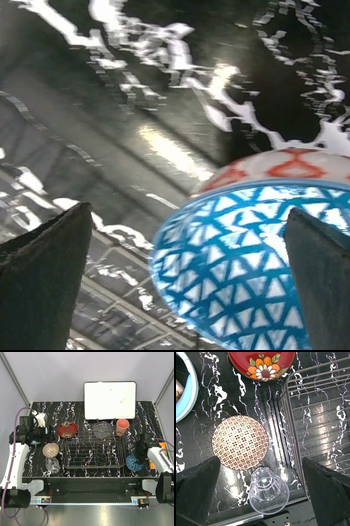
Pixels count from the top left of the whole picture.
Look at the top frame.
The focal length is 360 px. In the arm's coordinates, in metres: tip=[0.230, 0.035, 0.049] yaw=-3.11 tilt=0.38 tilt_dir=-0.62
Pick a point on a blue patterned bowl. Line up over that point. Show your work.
Blue patterned bowl: pixel (257, 286)
Spot straight below the gripper: (185, 215)
Error right in the picture ≈ 0.034 m
Error up in the picture ≈ -0.054 m
Picture right, in the arm's axes = (cos(yaw), sin(yaw)) = (cos(-3.11), sin(-3.11)) = (-1.000, -0.032)
Picture up, in the arm's axes = (-sin(yaw), cos(yaw)) = (0.032, -1.000)
Move = error right · picture right + error up · picture up = 0.034 · (-1.000, -0.032) + (-0.054) · (0.032, -1.000) = (-0.036, 0.053) m
Target = tip + move = (0.230, 0.035) + (-0.036, 0.053) = (0.194, 0.088) m
Length of the move = √((-0.036)² + 0.053²) = 0.064 m
Lined up before the move (within 0.02 m)? 0.064 ≥ 0.02, so no
